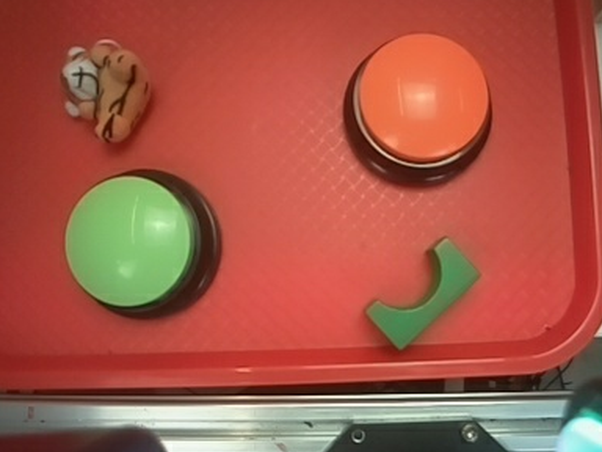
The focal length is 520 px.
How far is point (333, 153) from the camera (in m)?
0.310
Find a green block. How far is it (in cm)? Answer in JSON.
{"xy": [436, 303], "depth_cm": 29.3}
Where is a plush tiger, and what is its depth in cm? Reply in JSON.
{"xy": [108, 87], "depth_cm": 28.1}
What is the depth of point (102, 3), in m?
0.309
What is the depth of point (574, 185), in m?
0.314
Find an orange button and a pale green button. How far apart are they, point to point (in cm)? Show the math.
Orange button: pixel (422, 101), depth ≈ 28.2 cm
Pale green button: pixel (135, 240), depth ≈ 27.2 cm
Difference in the image plane ≈ 17.2 cm
Depth difference = 28.2 − 27.2 = 1.0 cm
Straight-line distance = √(difference in the image plane² + depth difference²) = √(17.2² + 1.0²) = 17.2 cm
